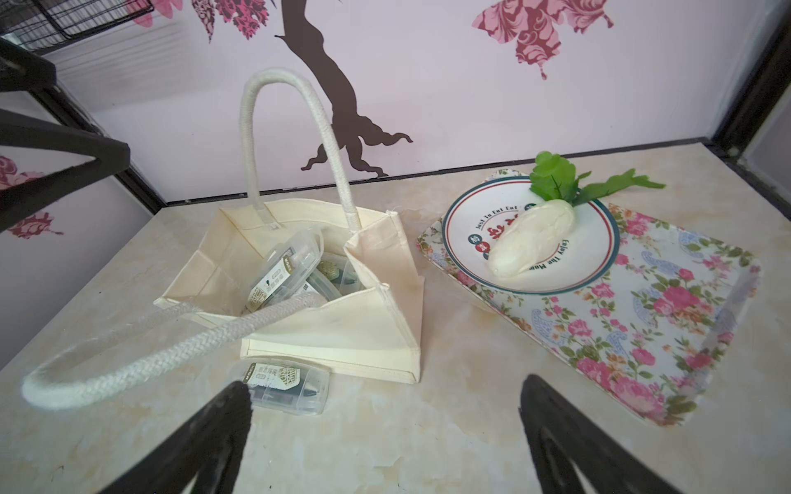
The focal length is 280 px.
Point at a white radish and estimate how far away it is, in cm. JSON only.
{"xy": [531, 237], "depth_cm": 31.2}
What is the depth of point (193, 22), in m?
0.46
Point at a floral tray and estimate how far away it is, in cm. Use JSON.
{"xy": [641, 330], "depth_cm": 27.1}
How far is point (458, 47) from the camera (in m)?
0.43
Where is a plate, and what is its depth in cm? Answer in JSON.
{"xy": [492, 203], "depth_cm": 41.8}
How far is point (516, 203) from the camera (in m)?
0.41
